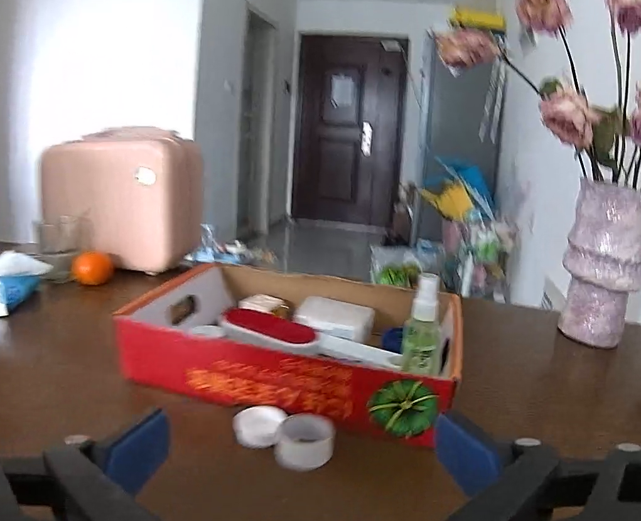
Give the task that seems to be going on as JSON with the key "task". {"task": "tidying small items on a table into a cardboard box"}
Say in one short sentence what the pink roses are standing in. The pink roses are standing in a shiny, pale purple-pink vase.
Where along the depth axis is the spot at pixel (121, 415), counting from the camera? 380 millimeters from the camera.
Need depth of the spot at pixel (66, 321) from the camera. Depth: 559 millimeters.
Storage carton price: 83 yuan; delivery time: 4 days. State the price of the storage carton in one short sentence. The storage carton costs 83 yuan.
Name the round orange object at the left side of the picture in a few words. An orange citrus fruit
